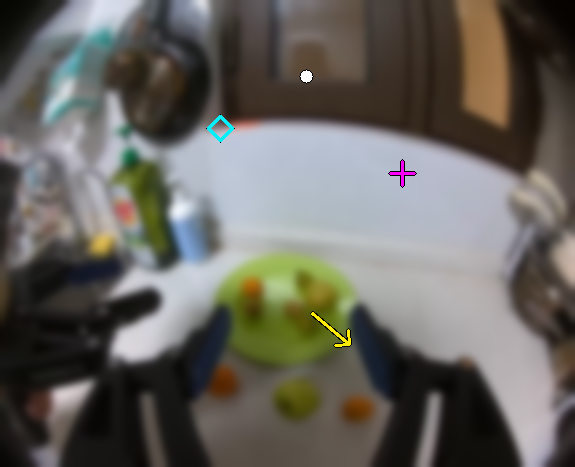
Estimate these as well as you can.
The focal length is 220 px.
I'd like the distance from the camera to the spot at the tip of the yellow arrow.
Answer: 28.8 cm
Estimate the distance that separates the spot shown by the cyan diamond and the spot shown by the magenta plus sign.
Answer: 34.3 cm
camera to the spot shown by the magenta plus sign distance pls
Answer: 33.0 cm
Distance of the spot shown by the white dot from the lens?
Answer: 33.1 cm
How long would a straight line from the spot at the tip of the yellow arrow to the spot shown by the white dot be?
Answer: 47.0 cm
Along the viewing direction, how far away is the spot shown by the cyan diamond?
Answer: 36.5 cm
